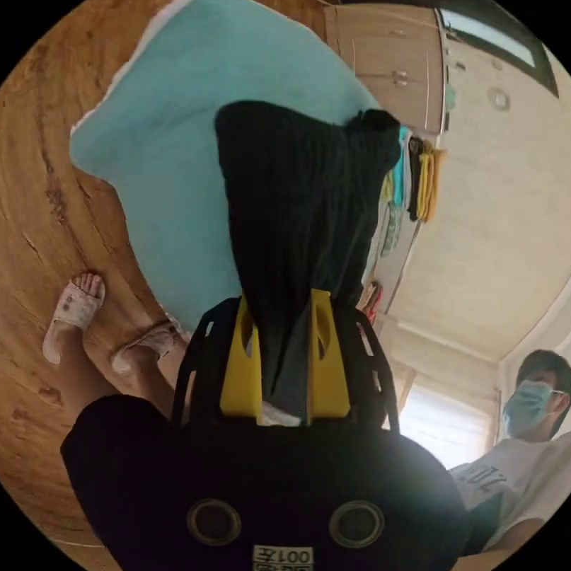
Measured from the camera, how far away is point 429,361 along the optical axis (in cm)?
193.4

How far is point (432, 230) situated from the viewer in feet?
4.872

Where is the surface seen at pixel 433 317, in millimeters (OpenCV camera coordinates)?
(1790, 370, 1990)

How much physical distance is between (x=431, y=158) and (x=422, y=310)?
213.5 cm

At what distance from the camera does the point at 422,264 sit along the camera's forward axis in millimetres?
1735

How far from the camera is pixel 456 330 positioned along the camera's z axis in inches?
73.65

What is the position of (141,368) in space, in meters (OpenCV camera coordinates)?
(-0.447, 0.250, 0.489)

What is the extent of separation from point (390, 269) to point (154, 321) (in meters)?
2.141

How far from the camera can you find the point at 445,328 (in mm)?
1961

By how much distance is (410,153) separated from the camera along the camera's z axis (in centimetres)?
47.0

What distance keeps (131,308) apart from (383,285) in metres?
2.312

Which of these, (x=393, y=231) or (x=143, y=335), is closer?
(x=143, y=335)

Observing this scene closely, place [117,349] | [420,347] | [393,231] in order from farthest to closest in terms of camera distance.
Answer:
1. [420,347]
2. [393,231]
3. [117,349]

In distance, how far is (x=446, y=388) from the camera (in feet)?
5.413

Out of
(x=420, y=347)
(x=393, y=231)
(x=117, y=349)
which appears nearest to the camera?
(x=117, y=349)

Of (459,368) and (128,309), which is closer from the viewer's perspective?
(128,309)

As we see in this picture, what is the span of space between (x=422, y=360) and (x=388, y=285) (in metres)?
1.021

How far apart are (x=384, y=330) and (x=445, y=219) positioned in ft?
4.757

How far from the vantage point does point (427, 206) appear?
1.684 ft

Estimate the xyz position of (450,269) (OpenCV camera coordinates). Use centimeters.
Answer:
(163.2, -17.8, 156.4)

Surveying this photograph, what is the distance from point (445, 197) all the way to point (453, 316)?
54.49 inches

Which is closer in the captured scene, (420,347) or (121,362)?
(121,362)

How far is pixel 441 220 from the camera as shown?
138.1cm
